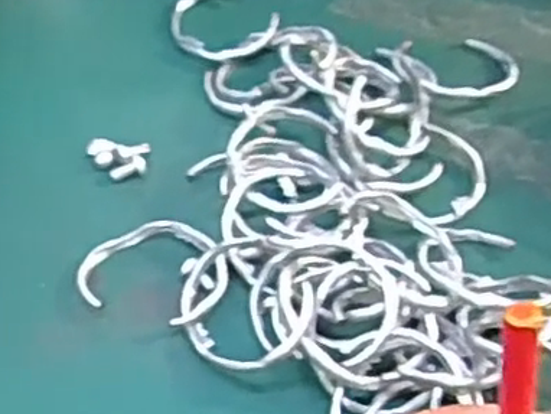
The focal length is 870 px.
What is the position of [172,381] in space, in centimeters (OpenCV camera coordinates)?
(-4.5, 7.6, 36.9)

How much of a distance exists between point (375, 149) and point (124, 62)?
0.509ft

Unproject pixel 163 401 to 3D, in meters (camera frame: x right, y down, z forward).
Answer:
(-0.048, 0.083, 0.364)

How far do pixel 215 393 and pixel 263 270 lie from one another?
0.062 m

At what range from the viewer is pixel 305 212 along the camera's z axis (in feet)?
1.376

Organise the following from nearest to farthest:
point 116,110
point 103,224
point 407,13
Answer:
point 103,224 → point 116,110 → point 407,13

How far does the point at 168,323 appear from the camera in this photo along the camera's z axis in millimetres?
383

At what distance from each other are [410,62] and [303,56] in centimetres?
5.8

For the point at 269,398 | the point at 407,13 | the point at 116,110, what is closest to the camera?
the point at 269,398

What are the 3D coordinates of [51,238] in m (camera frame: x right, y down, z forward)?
(-0.108, 0.015, 0.411)

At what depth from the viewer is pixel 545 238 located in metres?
0.431

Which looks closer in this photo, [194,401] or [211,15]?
[194,401]

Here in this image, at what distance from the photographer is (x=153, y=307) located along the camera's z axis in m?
0.388

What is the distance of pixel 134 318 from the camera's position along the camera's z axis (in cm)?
38.5

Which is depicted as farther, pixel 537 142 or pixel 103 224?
pixel 537 142

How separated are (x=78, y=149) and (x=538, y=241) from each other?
232 millimetres

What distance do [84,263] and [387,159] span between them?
164 mm

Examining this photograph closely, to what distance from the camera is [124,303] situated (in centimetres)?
38.8

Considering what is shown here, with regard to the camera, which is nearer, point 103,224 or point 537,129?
point 103,224

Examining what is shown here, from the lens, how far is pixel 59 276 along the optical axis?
0.396 m

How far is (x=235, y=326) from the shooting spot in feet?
1.269

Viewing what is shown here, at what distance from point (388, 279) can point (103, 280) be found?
129 mm

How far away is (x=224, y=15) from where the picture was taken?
1.701 feet
